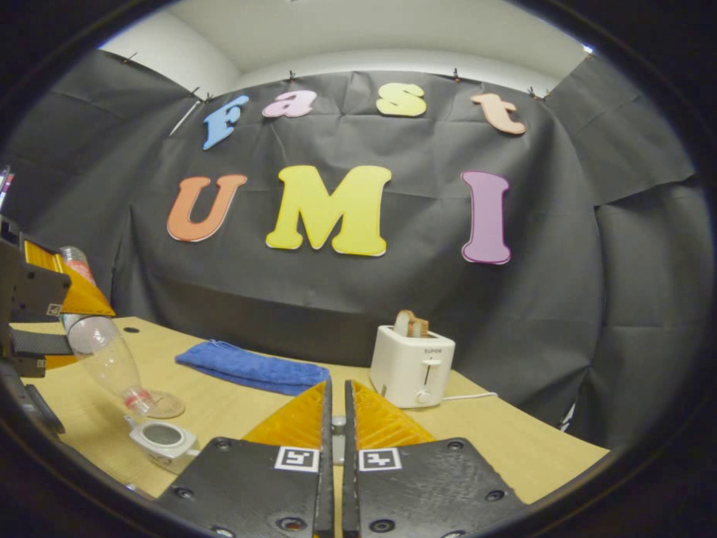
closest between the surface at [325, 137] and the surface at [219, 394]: The surface at [219, 394]
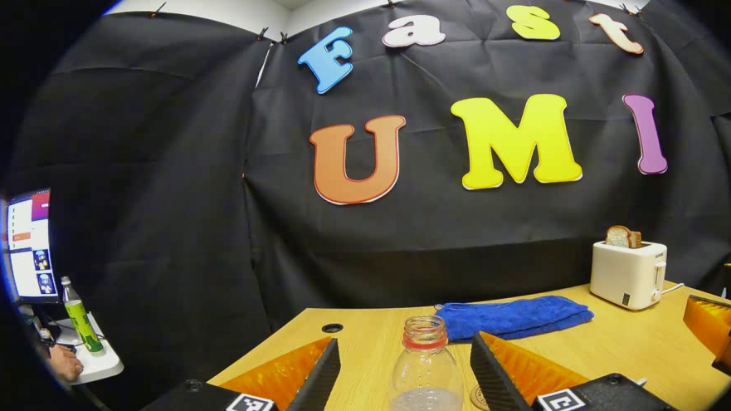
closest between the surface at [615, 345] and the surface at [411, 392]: The surface at [411, 392]
